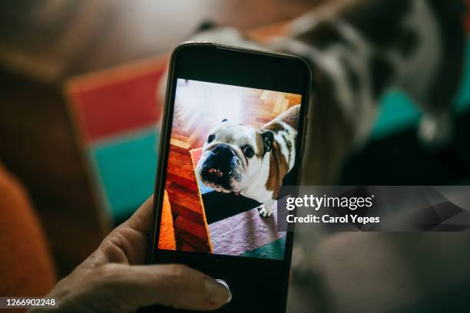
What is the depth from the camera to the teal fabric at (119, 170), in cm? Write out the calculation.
Edge pixels: (119, 138), (119, 221)
True size across the view ≈ 7.2 cm
Size in the image = 221 − 138 = 83 px
Focal length ≈ 710 px
Depth = focal length × true size ÷ size in the image = 710 × 7.2 ÷ 83 = 61.6 cm
